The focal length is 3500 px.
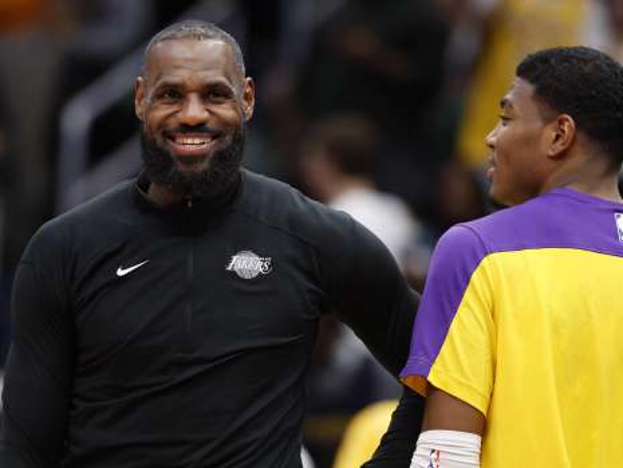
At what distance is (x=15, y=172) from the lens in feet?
73.2

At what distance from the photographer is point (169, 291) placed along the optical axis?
357 inches

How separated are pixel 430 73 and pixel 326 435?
5.46 meters

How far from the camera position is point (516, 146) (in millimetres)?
9205

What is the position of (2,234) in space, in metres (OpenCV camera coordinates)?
(-1.97, 0.00, 22.26)

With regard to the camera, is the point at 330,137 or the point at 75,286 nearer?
the point at 75,286

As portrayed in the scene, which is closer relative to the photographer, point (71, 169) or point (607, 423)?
point (607, 423)

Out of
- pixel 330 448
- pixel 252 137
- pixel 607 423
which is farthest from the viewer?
pixel 252 137

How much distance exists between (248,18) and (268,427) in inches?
642

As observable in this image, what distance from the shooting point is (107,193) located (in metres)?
9.44

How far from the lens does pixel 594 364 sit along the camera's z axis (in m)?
8.70

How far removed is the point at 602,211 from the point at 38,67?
45.0ft

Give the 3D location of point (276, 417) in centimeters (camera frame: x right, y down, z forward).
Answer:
(-9, 48, 908)

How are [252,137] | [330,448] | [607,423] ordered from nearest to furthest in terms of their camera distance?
[607,423], [330,448], [252,137]

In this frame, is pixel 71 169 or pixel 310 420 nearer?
pixel 310 420

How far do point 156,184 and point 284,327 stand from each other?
1.70 ft

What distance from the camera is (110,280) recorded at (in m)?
9.06

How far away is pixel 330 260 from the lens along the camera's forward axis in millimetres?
9305

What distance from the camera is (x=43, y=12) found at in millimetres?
23522

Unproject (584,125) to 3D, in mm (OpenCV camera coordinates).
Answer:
(708, -281, 9063)

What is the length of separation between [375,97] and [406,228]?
132 inches

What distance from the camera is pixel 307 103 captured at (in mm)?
22064

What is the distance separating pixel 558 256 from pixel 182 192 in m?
1.02
